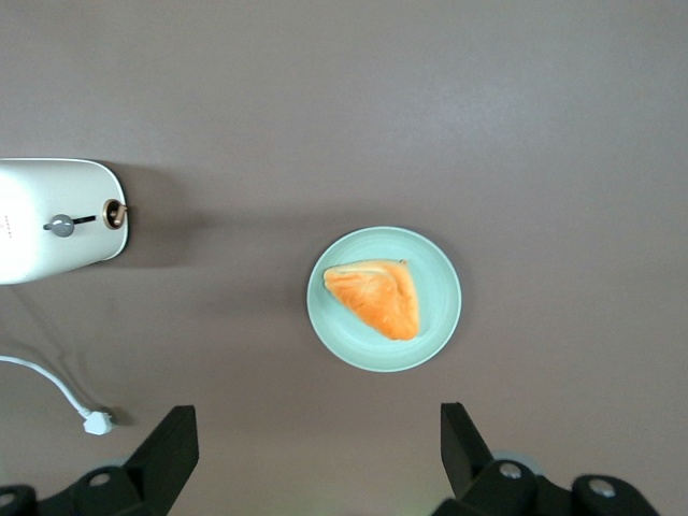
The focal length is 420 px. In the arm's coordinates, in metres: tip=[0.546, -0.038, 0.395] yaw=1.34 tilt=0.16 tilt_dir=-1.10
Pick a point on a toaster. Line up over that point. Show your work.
Toaster: pixel (54, 220)
Going straight down, the gripper lands at: (378, 230)
Error right in the image ≈ -0.332 m
Error up in the image ≈ 0.033 m
Image right, in the arm's axes = (cos(yaw), sin(yaw)) = (cos(1.34), sin(1.34)) = (0.229, 0.973)
Image up, in the arm's axes = (-sin(yaw), cos(yaw)) = (-0.973, 0.229)
Move = error right · image right + error up · image up = -0.332 · (0.229, 0.973) + 0.033 · (-0.973, 0.229) = (-0.108, -0.315) m
Goal = tip + move = (0.546, -0.038) + (-0.108, -0.315) = (0.438, -0.353) m
Length of the move = √((-0.108)² + (-0.315)²) = 0.333 m
Already lined up (within 0.02 m)? 0.333 ≥ 0.02, so no
